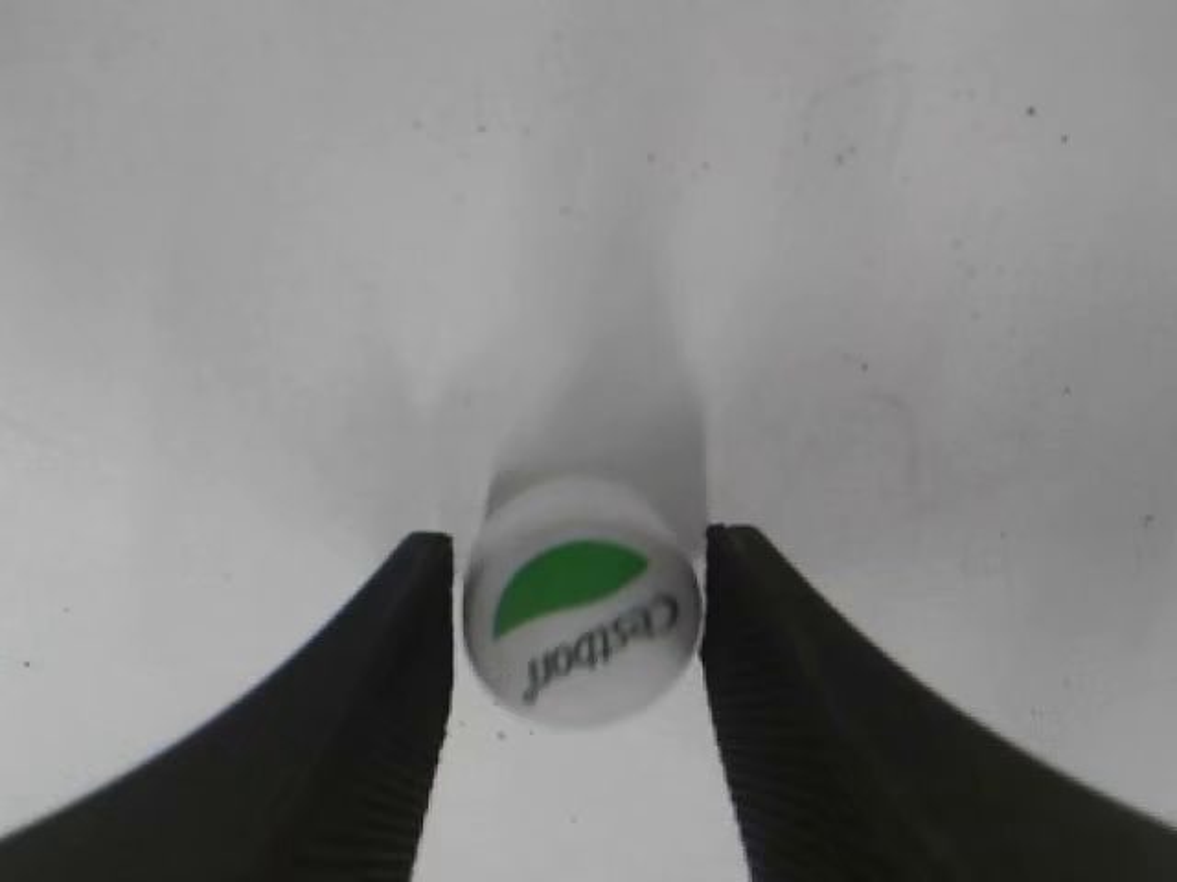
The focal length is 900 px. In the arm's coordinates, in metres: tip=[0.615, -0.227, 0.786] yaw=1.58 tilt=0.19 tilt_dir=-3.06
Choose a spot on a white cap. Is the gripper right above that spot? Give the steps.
White cap: pixel (583, 627)
Where the gripper would land: (584, 596)
Offset right in the picture: about 0.000 m
Offset up in the picture: about 0.001 m
Picture right, in the arm's axes = (cos(yaw), sin(yaw)) = (cos(1.58), sin(1.58)) = (-0.009, 1.000)
Picture up, in the arm's axes = (-sin(yaw), cos(yaw)) = (-1.000, -0.009)
Move = offset right * picture right + offset up * picture up = 0.000 * (-0.009, 1.000) + 0.001 * (-1.000, -0.009) = (-0.001, 0.000) m
Goal = tip + move = (0.615, -0.227) + (-0.001, 0.000) = (0.614, -0.227) m
Length of the move = sqrt((-0.001)^2 + 0.000^2) = 0.001 m
Lined up (within 0.02 m)? 0.001 < 0.02, so yes
